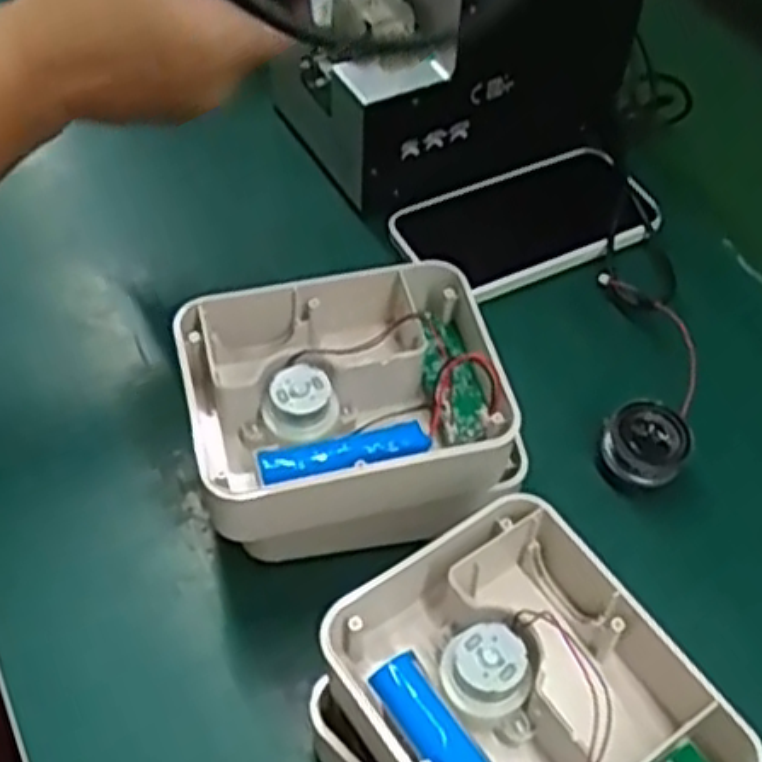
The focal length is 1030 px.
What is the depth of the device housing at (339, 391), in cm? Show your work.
Endpoints: (191, 437), (512, 386)
Real span ≈ 13.9 cm
Span in pixels = √((512 - 191)² + (437 - 386)²) = 325 px
Depth = focal length · real span / span in pixels = 1030 · 13.9 / 325 = 44.1 cm
